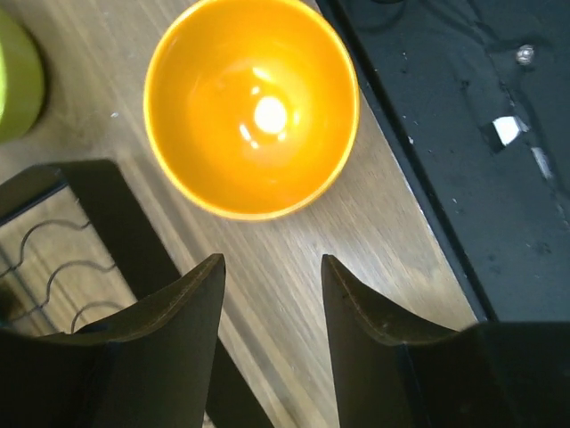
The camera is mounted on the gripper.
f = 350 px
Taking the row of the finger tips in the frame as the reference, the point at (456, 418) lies below it.
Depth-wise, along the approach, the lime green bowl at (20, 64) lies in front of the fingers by 129mm.
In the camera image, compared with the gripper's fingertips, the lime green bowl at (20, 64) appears higher.
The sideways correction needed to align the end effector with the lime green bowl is 159mm to the left.
